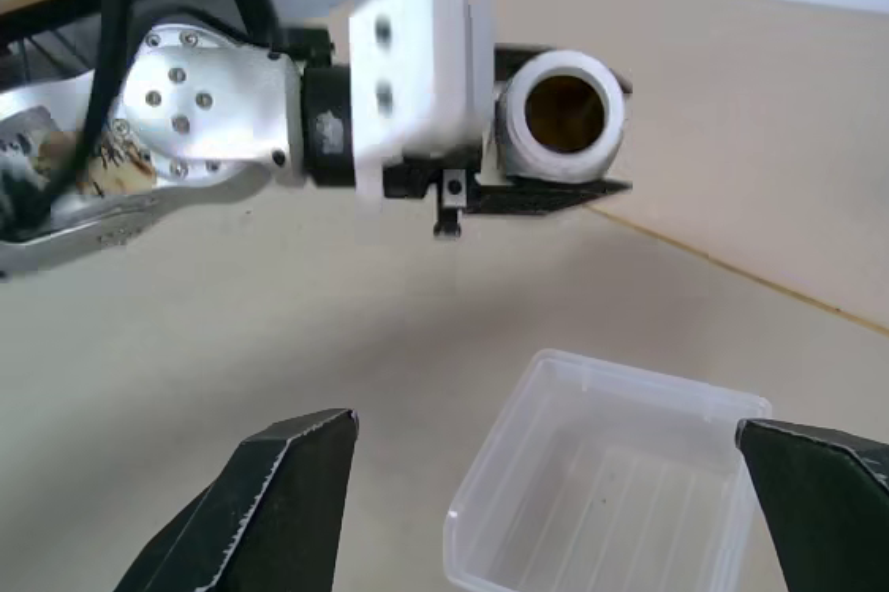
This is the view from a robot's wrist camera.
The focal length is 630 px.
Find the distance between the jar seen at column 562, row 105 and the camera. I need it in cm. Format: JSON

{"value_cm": 22.5}

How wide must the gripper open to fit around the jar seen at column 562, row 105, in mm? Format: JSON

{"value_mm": 45}

